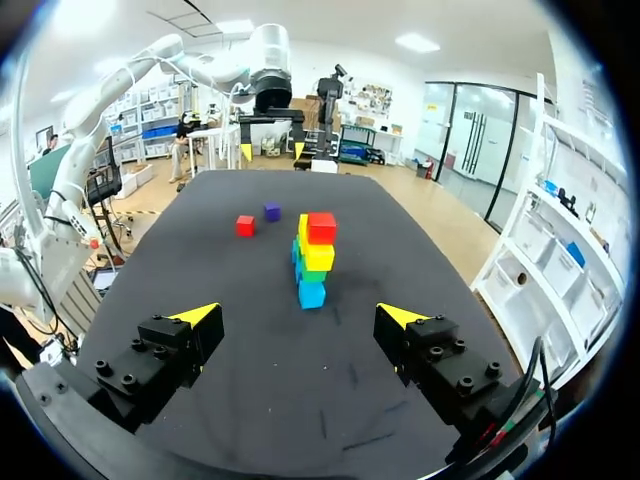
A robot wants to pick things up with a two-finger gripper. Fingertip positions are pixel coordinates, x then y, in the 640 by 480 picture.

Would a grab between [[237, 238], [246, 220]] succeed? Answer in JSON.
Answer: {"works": true}

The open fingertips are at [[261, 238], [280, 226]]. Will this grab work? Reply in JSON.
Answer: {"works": false, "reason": "misses"}

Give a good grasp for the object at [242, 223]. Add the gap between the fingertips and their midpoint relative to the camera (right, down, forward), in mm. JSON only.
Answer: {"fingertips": [[234, 228], [258, 230]], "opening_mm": 52, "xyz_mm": [-120, -6, 415]}

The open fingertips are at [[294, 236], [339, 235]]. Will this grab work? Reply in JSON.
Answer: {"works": true}

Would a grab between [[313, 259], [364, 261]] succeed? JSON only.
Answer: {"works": false, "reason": "misses"}

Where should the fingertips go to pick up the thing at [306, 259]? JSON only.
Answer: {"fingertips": [[297, 235], [336, 235]]}

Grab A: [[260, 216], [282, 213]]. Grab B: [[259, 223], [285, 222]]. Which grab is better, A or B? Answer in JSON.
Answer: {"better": "A", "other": "misses"}

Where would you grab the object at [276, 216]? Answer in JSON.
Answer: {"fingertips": [[260, 214], [284, 215]]}

